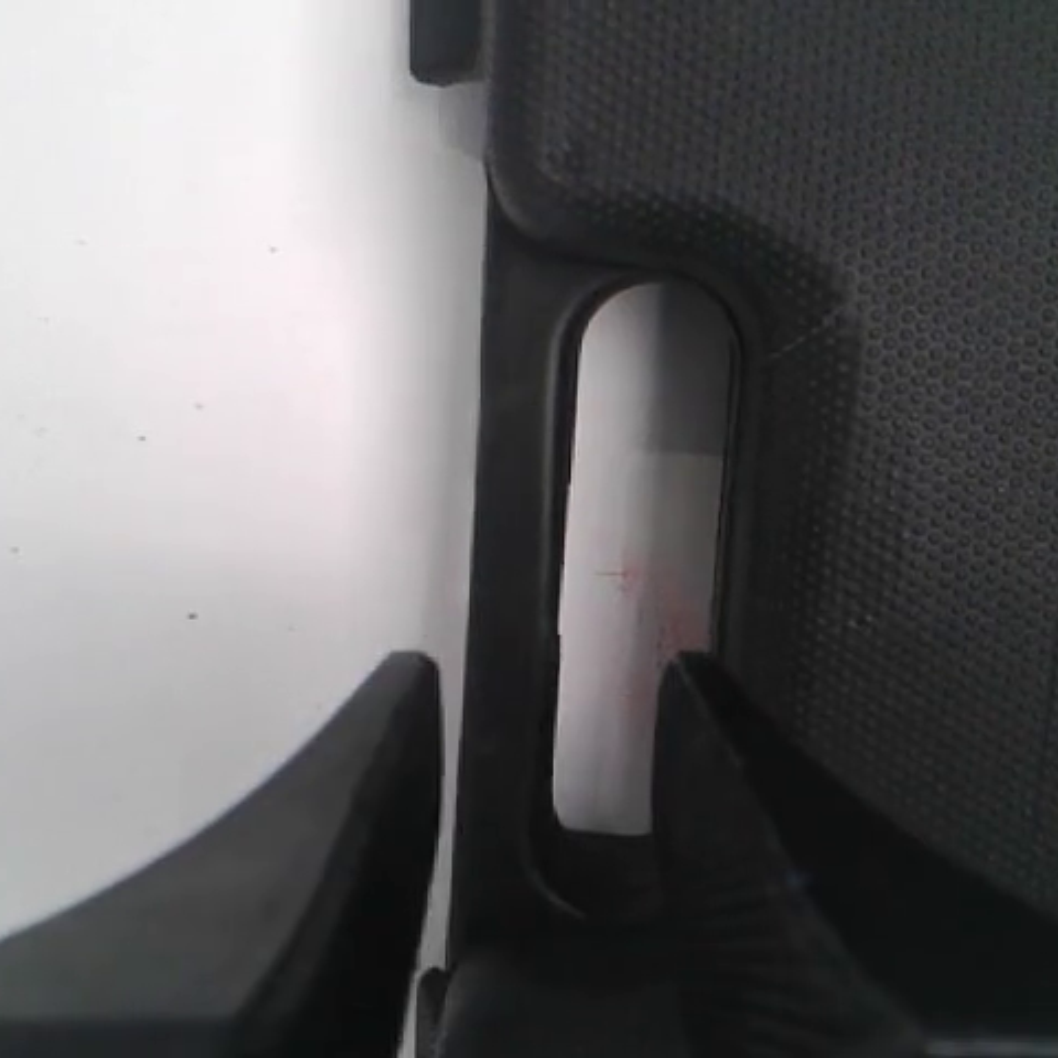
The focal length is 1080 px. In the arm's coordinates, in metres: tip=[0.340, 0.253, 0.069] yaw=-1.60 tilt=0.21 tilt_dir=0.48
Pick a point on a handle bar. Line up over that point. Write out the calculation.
Handle bar: at (508, 505)
Spot straight below the gripper: (570, 654)
Offset right in the picture ≈ -0.010 m
Offset up in the picture ≈ 0.023 m
Picture right, in the arm's axes = (cos(yaw), sin(yaw)) = (cos(-1.60), sin(-1.60)) = (-0.029, -1.000)
Picture up, in the arm's axes = (-sin(yaw), cos(yaw)) = (1.000, -0.029)
Move = offset right × picture right + offset up × picture up = -0.010 × (-0.029, -1.000) + 0.023 × (1.000, -0.029) = (0.023, 0.009) m
Goal = tip + move = (0.340, 0.253) + (0.023, 0.009) = (0.363, 0.262) m
Distance to move = √(0.023² + 0.009²) = 0.025 m
Lined up already (within 0.02 m)? 0.025 ≥ 0.02, so no
